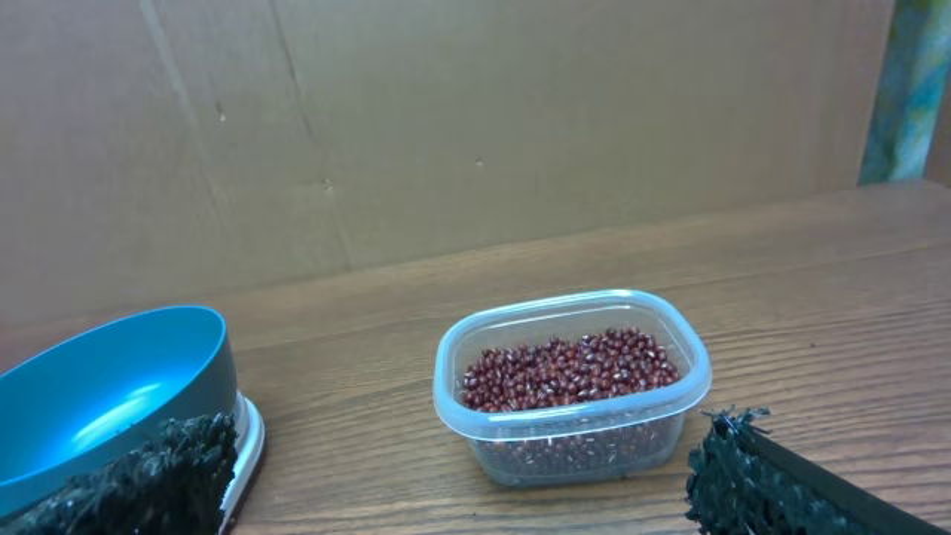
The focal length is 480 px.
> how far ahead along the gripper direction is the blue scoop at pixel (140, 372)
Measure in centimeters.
23.9
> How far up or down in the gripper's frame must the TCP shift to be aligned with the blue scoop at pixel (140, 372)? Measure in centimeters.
down 16.5
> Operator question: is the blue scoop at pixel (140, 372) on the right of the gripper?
No
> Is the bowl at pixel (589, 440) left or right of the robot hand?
right
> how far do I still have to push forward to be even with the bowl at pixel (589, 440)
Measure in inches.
5.1
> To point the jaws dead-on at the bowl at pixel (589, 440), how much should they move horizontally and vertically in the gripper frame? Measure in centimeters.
right 6.4; down 12.5
